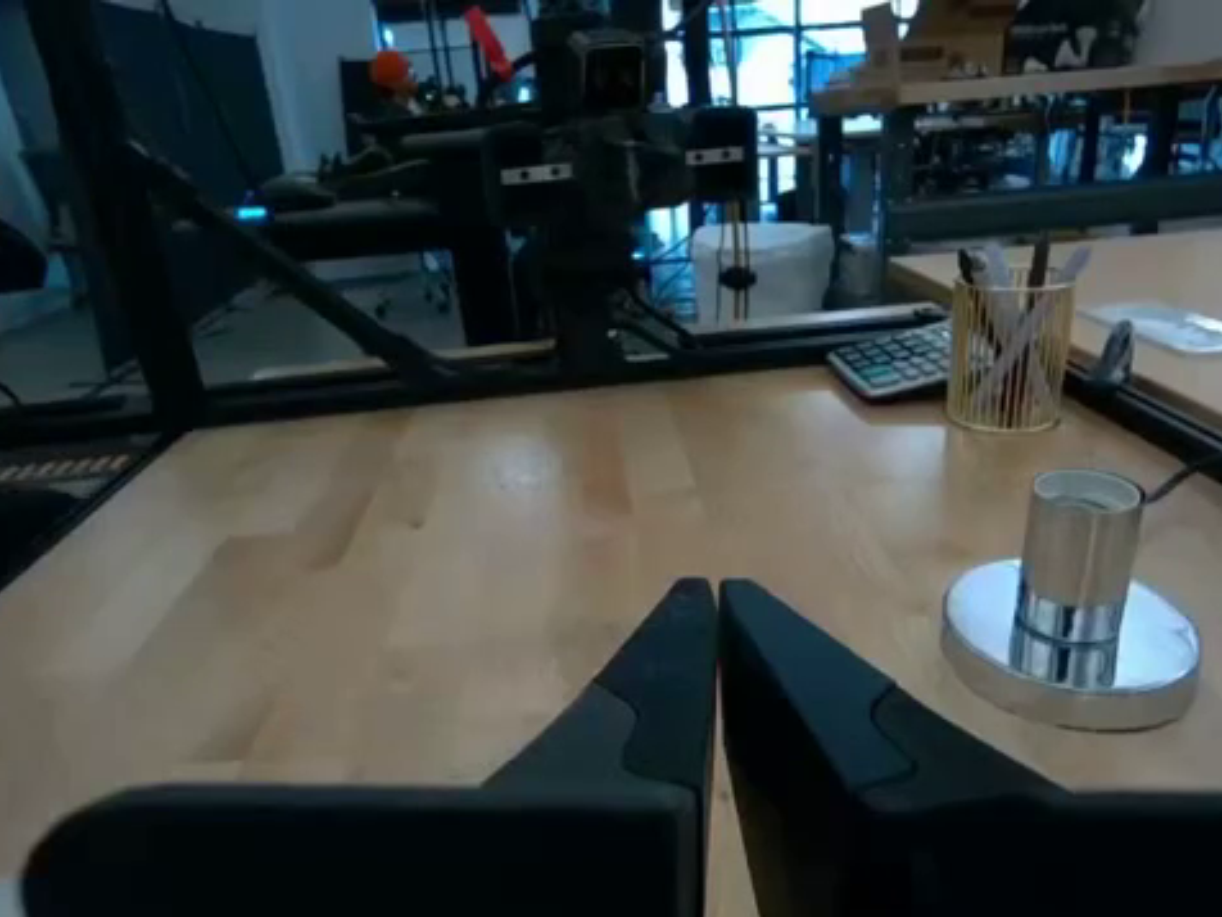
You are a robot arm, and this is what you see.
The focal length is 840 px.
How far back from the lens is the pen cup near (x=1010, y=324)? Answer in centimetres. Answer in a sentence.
The camera is separated from the pen cup near (x=1010, y=324) by 55.9 cm.
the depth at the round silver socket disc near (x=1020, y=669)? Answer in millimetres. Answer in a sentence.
Measured from the camera, the round silver socket disc near (x=1020, y=669) is 334 mm away.
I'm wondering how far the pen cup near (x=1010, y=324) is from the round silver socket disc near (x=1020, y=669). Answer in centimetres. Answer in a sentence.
From the round silver socket disc near (x=1020, y=669) to the pen cup near (x=1010, y=324) it is 30.2 cm.
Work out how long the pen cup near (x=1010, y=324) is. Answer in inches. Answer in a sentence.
Tip to tip, the pen cup near (x=1010, y=324) measures about 4.7 in.
